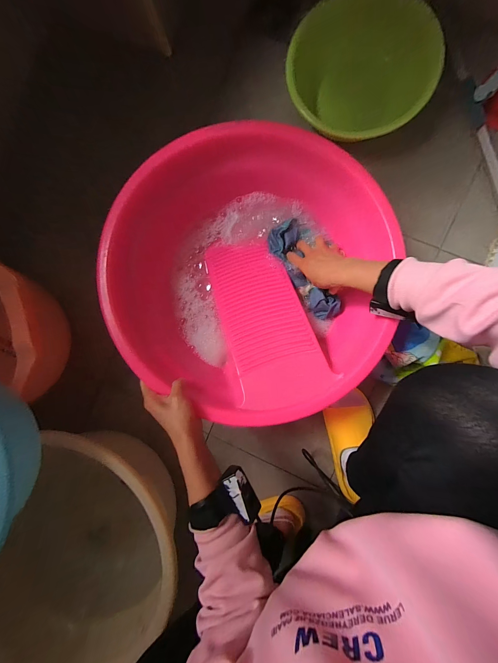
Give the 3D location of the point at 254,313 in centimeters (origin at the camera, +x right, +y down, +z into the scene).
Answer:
(1.0, -3.5, 48.5)

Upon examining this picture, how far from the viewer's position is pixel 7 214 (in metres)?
0.57

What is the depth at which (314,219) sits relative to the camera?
1.674ft

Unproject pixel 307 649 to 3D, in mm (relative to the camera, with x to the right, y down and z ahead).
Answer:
(43, 235, 186)

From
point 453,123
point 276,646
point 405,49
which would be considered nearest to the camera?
point 276,646

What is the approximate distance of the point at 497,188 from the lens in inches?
20.49

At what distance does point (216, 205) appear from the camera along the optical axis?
530 mm

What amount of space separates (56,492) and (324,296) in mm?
744

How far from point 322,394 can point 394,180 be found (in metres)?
0.52

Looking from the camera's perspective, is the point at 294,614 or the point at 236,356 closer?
the point at 294,614

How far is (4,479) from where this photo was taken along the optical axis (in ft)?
1.08

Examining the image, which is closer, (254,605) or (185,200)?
(254,605)

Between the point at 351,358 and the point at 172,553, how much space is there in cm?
45.2

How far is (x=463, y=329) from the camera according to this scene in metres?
0.27

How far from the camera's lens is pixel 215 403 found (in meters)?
0.41

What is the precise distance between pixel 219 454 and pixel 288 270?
0.45m

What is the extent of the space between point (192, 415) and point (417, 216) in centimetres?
62.6

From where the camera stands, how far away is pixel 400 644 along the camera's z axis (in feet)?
0.58

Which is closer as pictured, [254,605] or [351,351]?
[254,605]

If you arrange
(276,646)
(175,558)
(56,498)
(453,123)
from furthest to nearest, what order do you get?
(56,498)
(453,123)
(175,558)
(276,646)

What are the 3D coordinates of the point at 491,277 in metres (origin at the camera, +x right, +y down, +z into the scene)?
(0.243, -0.054, 0.252)

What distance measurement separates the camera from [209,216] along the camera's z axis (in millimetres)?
539

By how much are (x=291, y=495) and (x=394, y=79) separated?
0.92 meters
